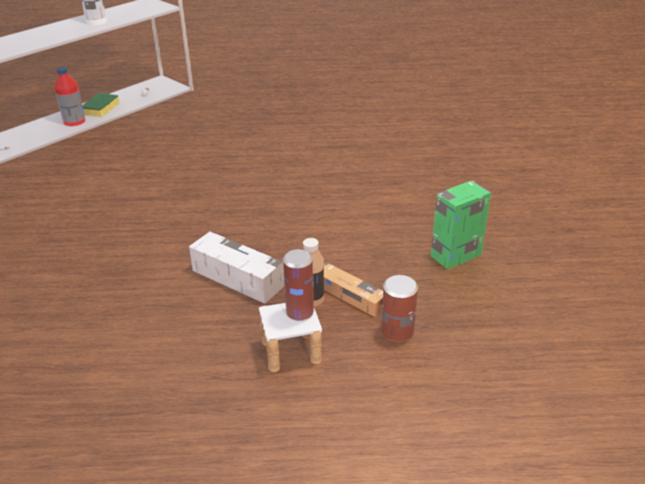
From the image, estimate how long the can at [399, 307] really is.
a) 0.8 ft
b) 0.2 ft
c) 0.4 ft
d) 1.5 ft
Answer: c) 0.4 ft
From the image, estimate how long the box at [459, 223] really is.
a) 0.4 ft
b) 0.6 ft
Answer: b) 0.6 ft
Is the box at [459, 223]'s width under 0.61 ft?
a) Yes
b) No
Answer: a) Yes
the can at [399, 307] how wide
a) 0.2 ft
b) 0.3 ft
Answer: a) 0.2 ft
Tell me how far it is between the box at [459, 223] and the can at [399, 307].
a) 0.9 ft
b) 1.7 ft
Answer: a) 0.9 ft
